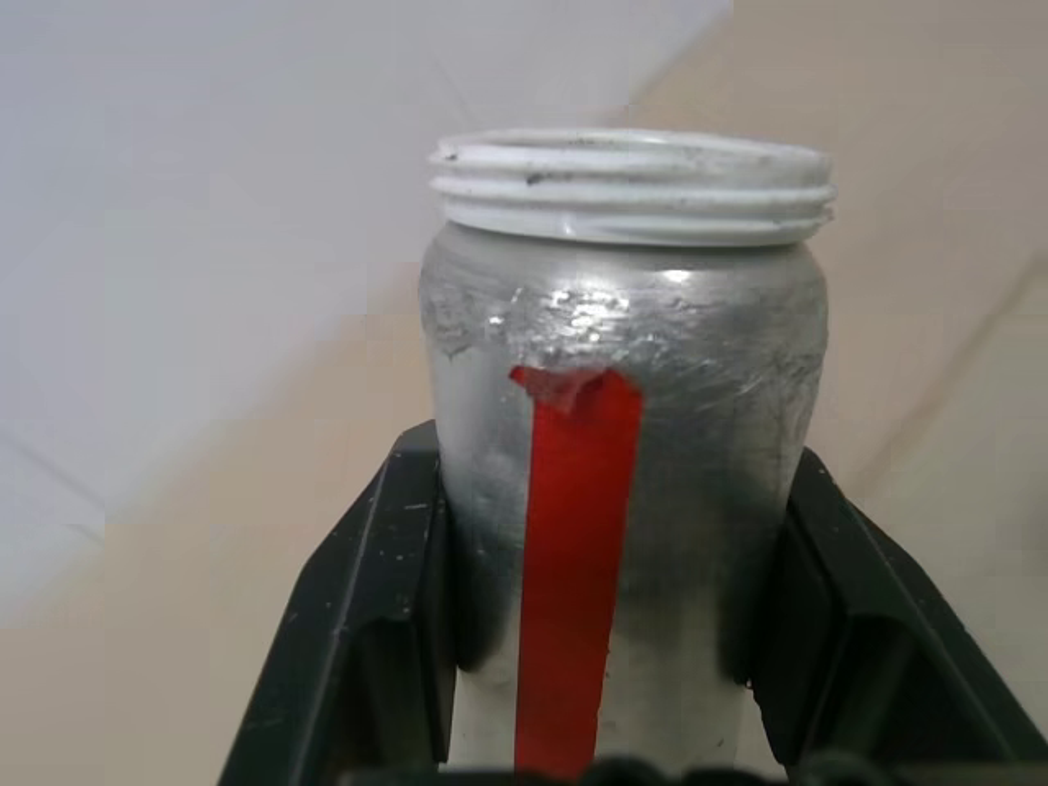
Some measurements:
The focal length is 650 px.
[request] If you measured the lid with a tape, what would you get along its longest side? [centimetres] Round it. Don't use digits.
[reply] four centimetres
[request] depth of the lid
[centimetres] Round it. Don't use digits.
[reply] six centimetres
